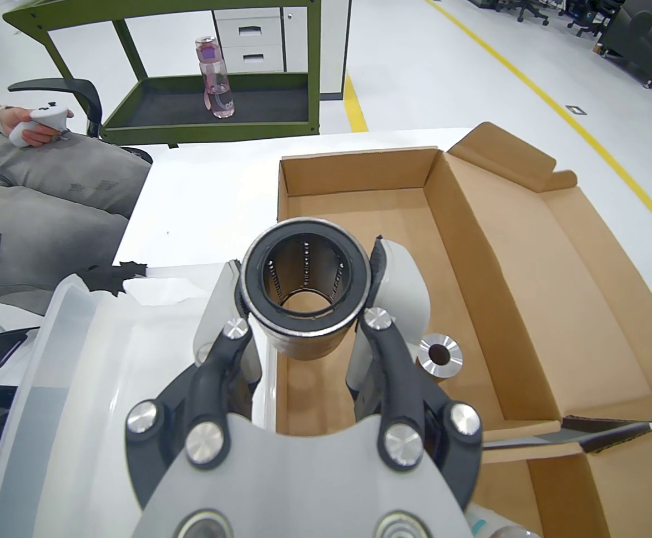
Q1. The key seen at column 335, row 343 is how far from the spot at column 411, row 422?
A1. can't see any key

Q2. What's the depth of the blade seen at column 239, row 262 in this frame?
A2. not in this picture

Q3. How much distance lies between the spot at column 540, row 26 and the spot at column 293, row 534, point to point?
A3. roughly 457.3 cm

